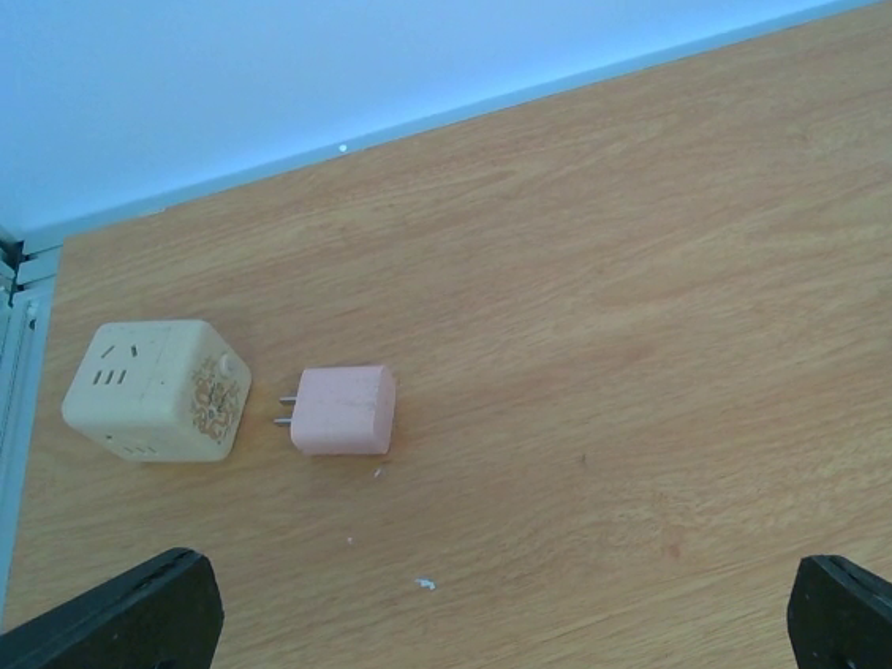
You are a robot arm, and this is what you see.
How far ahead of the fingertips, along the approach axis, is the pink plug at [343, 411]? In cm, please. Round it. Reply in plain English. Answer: Projected onto the approach axis, the distance from the fingertips to the pink plug at [343, 411] comes to 18 centimetres.
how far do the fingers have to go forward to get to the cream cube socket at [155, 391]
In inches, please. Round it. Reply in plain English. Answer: The remaining forward travel before the fingers are even with the cream cube socket at [155, 391] is 7 inches.
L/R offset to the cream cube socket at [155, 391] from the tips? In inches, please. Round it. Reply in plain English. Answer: With respect to the gripper tips, the lateral displacement of the cream cube socket at [155, 391] is 6 inches to the left.
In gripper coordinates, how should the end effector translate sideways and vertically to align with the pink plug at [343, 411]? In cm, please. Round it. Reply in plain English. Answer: To center the pink plug at [343, 411] on the tool axis, the gripper moves 8 centimetres to the left and 7 centimetres down.
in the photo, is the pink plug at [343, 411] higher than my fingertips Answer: Yes.
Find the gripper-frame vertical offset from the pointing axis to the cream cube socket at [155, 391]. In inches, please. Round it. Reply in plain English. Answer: The up/down offset of the cream cube socket at [155, 391] from the tool axis, in the gripper's own frame, is 2 inches down.
